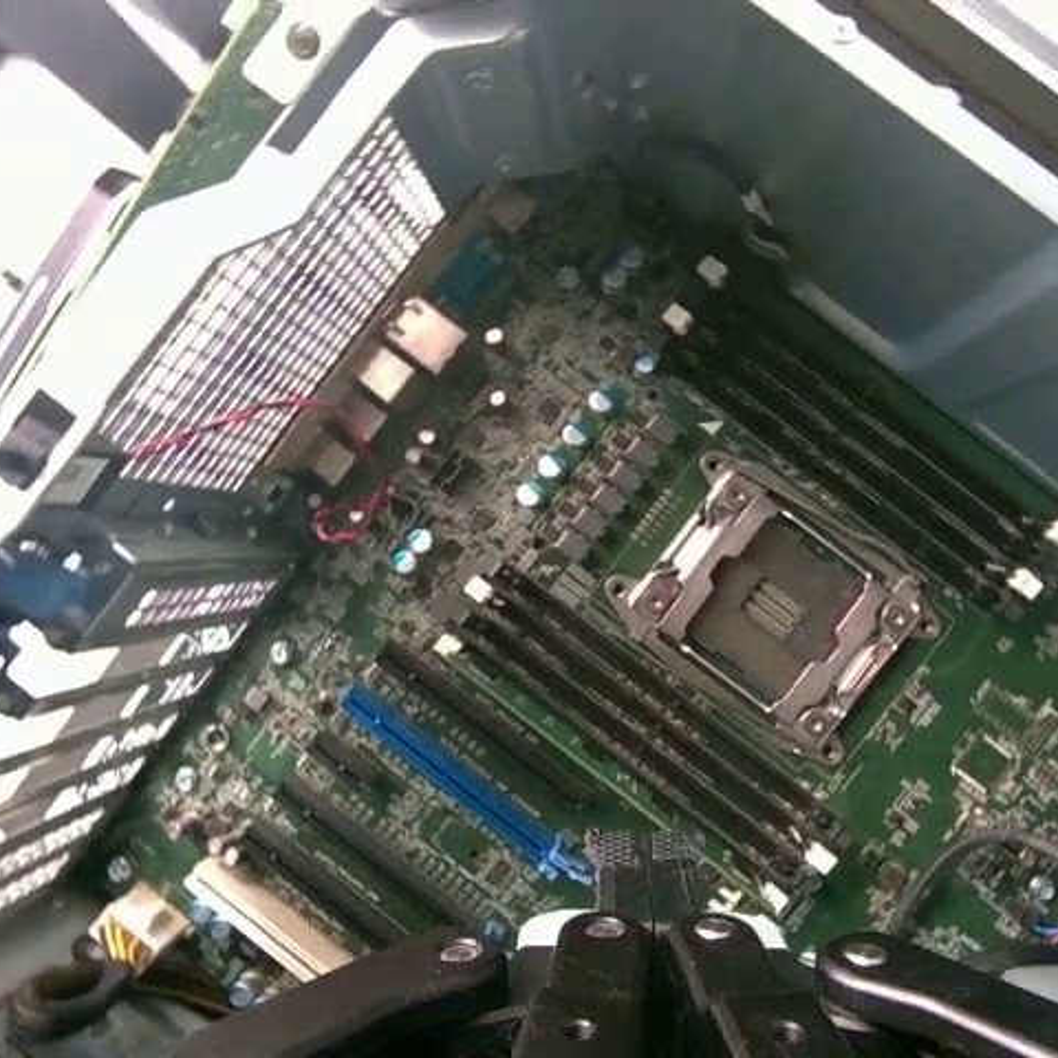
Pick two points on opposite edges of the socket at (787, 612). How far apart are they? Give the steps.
Actual span ≈ 8.6 cm
Opposite edges: (676, 537), (878, 675)
Span in pixels = sqrt((878 - 676)^2 + (675 - 537)^2) = 245 px
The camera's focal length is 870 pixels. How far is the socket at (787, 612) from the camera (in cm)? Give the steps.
Distance from the camera = focal length * actual span / span in pixels = 870 * 8.6 / 245 = 30.5 cm
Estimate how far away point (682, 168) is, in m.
0.28
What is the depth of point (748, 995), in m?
0.08
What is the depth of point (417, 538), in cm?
31.0
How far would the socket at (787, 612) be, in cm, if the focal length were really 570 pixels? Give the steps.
Distance from the camera = focal length * actual span / span in pixels = 570 * 8.6 / 245 = 20.0 cm
